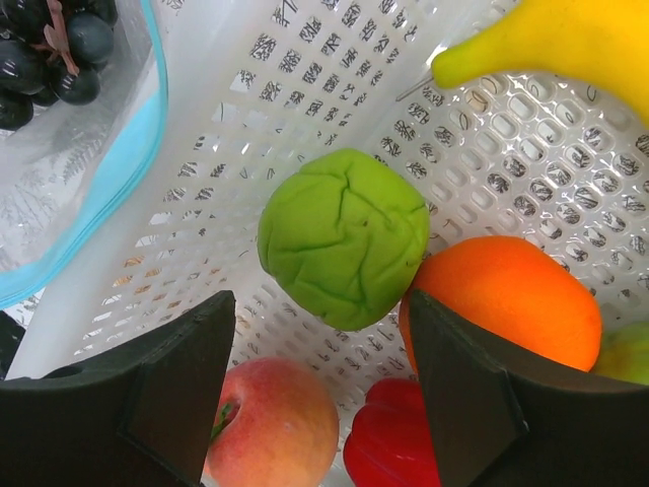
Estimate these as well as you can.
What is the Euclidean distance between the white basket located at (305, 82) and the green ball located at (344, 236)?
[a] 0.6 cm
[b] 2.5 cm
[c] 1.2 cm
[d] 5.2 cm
d
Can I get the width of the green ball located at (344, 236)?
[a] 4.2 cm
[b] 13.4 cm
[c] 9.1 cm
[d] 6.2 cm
d
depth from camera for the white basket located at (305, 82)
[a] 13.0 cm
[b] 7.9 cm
a
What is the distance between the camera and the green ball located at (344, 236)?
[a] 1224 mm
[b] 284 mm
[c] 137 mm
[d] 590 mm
c
